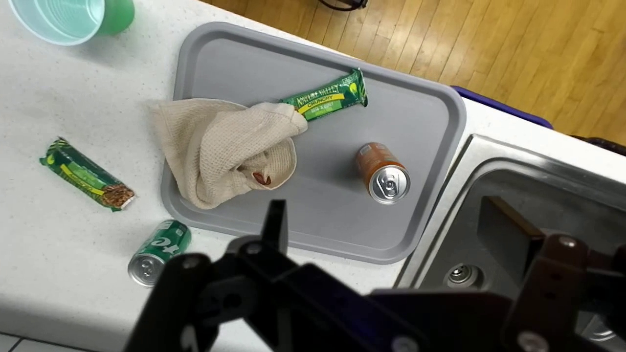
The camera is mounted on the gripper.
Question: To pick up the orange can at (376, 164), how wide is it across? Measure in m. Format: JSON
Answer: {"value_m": 0.052}

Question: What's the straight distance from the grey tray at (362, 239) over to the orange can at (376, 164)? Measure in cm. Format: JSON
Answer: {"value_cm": 18.6}

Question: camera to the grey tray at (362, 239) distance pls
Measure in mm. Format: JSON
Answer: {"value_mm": 597}

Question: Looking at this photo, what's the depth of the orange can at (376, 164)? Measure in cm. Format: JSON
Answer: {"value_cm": 45.8}

